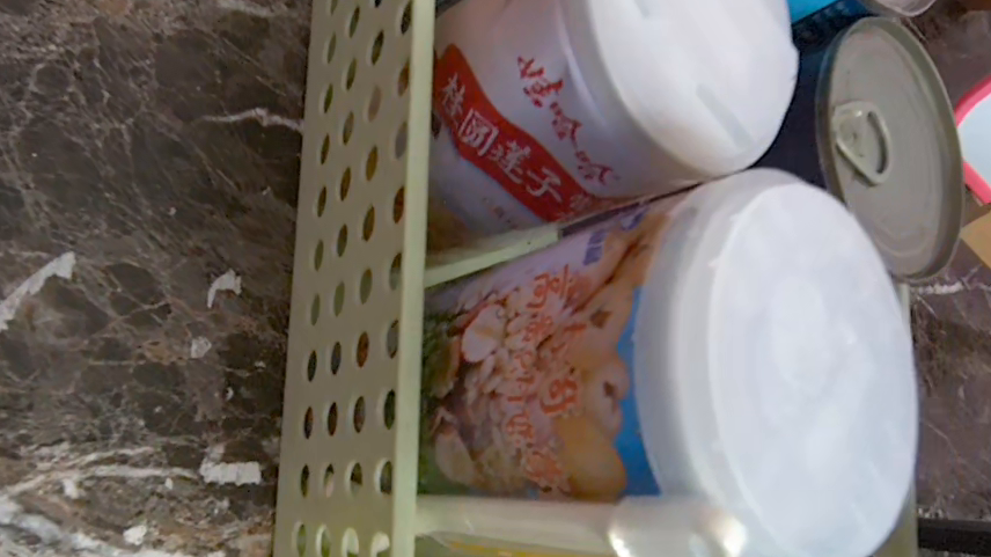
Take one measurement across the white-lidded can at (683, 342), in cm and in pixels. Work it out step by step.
Real size ≈ 5.2 cm
Edges: (641, 497), (729, 176)
Size in the image = √((729 − 641)² + (497 − 176)²) = 333 px
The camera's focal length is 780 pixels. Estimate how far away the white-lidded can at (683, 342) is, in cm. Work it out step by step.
Depth = focal length × real size / size in the image = 780 × 5.2 / 333 = 12.2 cm
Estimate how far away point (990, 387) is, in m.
0.486
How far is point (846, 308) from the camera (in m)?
0.135
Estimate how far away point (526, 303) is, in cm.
15.3
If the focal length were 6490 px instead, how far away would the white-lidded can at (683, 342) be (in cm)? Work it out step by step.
Depth = focal length × real size / size in the image = 6490 × 5.2 / 333 = 101.3 cm
